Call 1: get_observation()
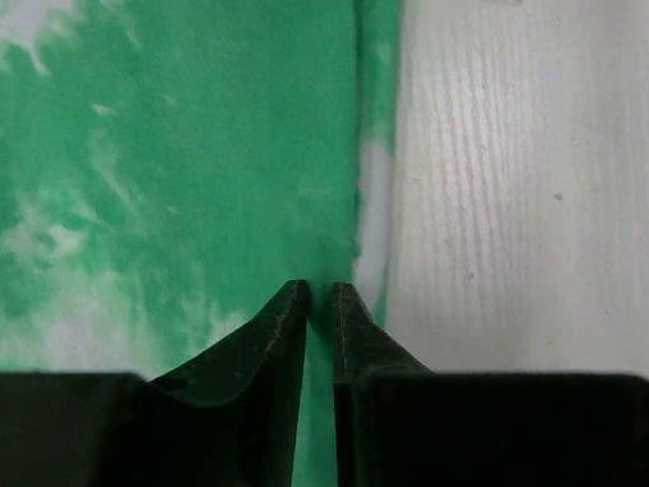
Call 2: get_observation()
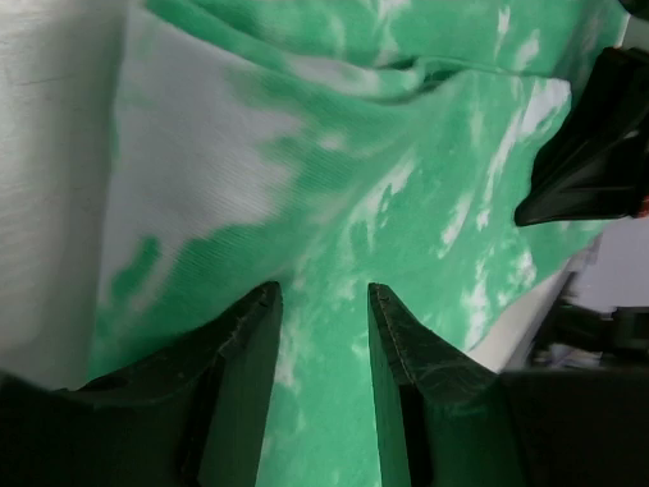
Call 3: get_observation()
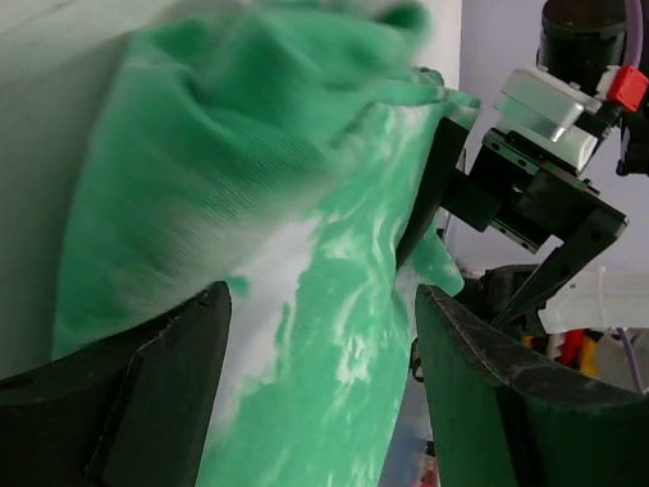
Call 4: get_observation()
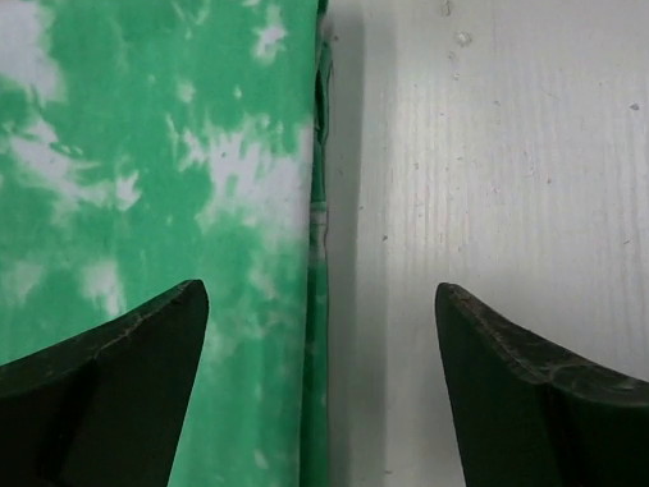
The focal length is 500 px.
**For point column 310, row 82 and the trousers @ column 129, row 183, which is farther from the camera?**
The trousers @ column 129, row 183.

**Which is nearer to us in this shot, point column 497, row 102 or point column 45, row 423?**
Point column 45, row 423.

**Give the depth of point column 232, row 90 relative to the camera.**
Approx. 19.3 cm.

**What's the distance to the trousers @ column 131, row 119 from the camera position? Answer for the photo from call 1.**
Approx. 14.5 cm.

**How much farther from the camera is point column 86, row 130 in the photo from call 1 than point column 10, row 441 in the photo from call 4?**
8.0 cm.

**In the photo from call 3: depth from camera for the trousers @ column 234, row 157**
Approx. 11.5 cm.

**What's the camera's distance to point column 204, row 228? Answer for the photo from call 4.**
Approx. 19.8 cm.

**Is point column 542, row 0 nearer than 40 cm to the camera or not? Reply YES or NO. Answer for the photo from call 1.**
YES.

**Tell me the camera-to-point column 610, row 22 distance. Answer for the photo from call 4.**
Approx. 17.9 cm.

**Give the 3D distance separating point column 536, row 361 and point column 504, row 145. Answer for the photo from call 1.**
Approx. 7.1 cm.

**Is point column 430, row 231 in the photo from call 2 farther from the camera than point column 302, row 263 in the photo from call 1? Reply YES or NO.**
YES.

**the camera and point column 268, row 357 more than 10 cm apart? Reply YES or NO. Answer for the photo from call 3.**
YES.

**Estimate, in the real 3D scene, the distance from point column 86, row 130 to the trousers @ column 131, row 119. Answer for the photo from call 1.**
Approx. 1.3 cm.

